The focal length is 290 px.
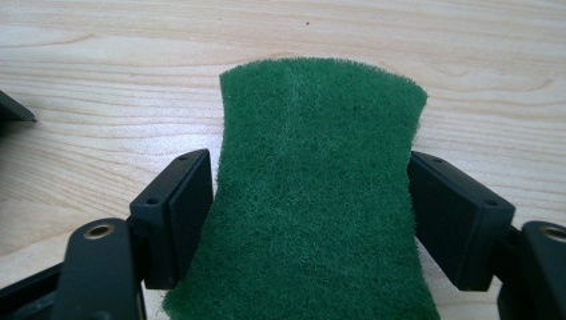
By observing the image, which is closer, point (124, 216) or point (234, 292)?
point (234, 292)

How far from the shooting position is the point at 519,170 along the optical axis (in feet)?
0.38

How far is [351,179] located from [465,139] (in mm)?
75

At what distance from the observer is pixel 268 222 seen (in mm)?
77

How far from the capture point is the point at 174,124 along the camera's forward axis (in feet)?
0.44

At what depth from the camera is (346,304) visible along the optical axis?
7.0 centimetres

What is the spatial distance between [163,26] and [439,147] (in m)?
0.16

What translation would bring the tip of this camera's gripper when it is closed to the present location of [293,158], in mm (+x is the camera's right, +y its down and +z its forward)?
(-6, -7, -31)

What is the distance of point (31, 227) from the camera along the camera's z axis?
4.63 inches

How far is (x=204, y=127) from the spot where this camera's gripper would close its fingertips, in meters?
0.05

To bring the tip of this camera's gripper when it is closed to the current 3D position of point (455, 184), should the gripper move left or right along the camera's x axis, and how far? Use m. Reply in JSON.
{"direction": "right", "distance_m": 0.035}

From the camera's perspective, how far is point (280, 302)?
0.233ft

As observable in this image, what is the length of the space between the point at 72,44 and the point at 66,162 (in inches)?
2.95

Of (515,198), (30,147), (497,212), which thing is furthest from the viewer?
(30,147)

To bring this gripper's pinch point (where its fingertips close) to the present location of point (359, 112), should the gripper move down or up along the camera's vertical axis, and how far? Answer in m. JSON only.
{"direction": "up", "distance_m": 0.020}

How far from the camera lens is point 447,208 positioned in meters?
0.07

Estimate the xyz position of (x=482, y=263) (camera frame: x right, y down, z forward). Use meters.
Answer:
(0.046, 0.024, 0.066)

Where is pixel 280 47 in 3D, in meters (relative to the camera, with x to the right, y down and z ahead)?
(-0.001, -0.059, 0.151)

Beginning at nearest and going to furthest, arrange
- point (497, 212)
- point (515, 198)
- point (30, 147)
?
point (497, 212) → point (515, 198) → point (30, 147)

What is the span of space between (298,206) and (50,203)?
0.11 meters

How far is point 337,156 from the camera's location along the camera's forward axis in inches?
3.22

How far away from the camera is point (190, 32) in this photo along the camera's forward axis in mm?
159

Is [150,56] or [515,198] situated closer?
[515,198]

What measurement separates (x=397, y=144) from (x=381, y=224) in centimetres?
2.5

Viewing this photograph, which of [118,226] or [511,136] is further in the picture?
[511,136]

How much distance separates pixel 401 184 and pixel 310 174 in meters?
0.03

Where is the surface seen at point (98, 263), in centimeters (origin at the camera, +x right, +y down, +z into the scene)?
(-3.4, 1.9, 5.3)
